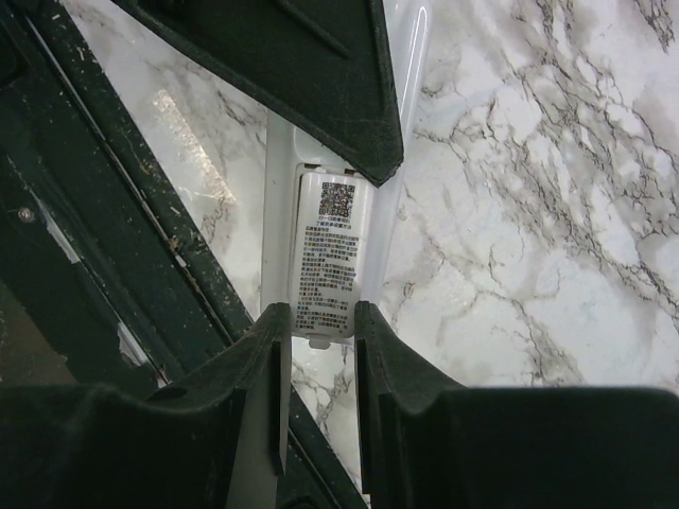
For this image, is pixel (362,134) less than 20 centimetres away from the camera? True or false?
True.
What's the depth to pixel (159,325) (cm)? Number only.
33.8
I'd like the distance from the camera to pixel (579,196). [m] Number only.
0.326
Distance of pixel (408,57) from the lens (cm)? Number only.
12.5
